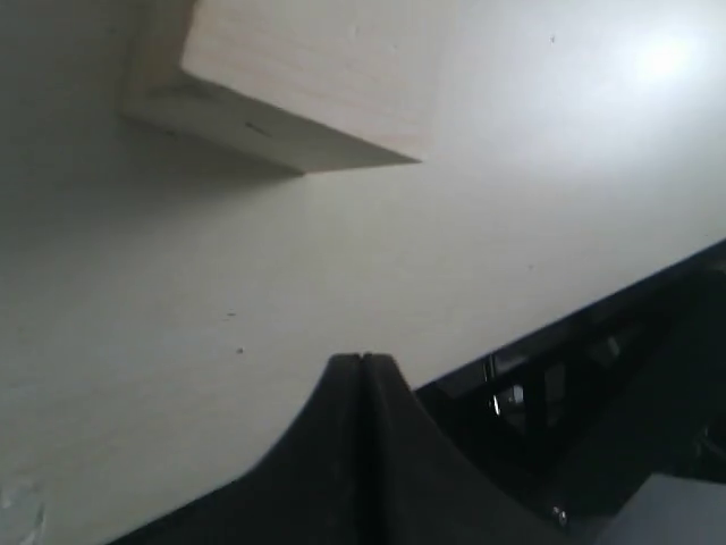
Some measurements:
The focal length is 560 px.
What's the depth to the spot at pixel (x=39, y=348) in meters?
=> The distance between the camera and the spot at pixel (x=39, y=348) comes out to 0.192 meters.
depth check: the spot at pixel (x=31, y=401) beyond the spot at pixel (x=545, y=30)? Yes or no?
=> no
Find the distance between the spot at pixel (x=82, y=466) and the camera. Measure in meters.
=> Looking through the camera, the spot at pixel (x=82, y=466) is about 0.201 meters away.
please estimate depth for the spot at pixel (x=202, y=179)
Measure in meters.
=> The z-distance from the camera to the spot at pixel (x=202, y=179) is 0.220 meters.
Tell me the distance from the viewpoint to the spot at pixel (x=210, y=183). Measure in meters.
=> The depth of the spot at pixel (x=210, y=183) is 0.222 meters.
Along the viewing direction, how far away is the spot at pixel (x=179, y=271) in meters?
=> The depth of the spot at pixel (x=179, y=271) is 0.216 meters.
